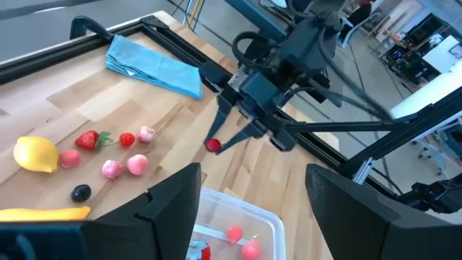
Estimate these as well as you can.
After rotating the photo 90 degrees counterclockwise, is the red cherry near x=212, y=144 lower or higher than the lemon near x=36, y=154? higher
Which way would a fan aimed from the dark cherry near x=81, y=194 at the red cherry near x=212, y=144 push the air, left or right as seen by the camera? right
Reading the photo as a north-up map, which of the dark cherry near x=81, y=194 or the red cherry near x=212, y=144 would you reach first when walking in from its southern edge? the dark cherry
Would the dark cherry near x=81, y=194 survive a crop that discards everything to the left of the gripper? no
